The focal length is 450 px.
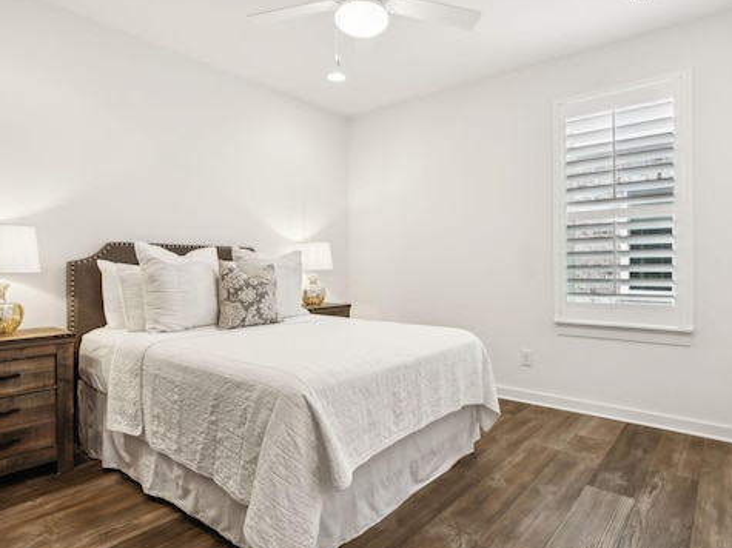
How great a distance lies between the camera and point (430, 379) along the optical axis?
2.22 meters

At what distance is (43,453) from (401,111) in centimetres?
381

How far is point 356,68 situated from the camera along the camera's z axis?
12.0 ft

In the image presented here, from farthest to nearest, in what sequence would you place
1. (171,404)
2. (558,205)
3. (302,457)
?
(558,205) > (171,404) > (302,457)

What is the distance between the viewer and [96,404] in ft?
8.61

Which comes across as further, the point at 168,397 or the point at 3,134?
the point at 3,134

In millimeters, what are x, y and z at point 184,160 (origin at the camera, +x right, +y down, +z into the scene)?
(-1384, -863, 3464)

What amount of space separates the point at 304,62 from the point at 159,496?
306cm

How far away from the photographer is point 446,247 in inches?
162

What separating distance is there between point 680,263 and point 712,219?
326 millimetres

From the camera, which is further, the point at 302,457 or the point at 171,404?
the point at 171,404

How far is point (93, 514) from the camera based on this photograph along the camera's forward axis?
2003 millimetres

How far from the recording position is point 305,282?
4373 mm

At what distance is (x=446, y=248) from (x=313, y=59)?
1.92 meters

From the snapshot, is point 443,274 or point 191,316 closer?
point 191,316

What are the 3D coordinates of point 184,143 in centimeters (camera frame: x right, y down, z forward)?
(-138, -99, 346)

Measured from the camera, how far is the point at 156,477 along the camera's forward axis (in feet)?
7.00

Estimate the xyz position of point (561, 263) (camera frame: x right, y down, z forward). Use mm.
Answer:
(1477, -76, 3417)

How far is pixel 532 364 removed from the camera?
3.60 m

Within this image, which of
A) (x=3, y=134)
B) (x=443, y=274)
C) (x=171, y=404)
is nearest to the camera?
(x=171, y=404)

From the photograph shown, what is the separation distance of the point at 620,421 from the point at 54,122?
4196mm

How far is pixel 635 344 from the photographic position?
10.2 ft

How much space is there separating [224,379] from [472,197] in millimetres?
2803
